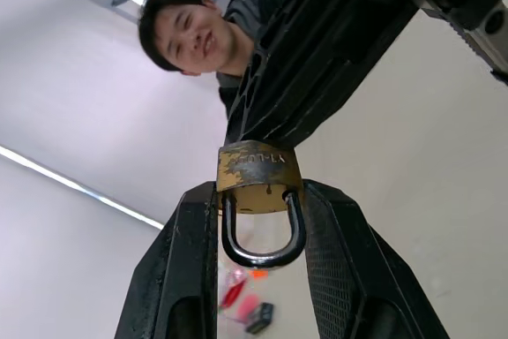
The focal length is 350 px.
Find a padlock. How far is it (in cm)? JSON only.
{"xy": [259, 180], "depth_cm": 9.2}
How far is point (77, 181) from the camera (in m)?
0.975
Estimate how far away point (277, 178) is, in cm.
9.3
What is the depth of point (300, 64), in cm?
9.8
